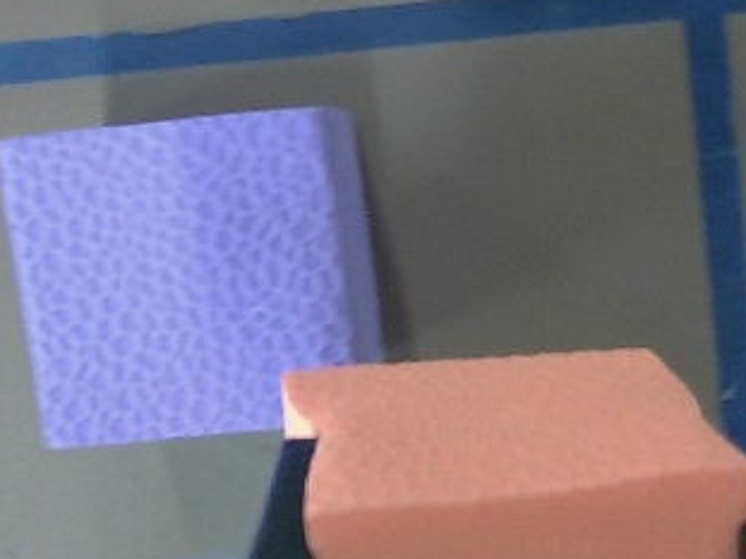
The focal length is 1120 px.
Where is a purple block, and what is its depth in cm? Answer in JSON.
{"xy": [193, 253], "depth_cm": 18.6}
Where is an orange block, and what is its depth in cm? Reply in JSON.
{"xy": [524, 521], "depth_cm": 12.2}
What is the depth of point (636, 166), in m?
0.26
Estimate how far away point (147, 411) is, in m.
0.19
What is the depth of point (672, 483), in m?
0.12
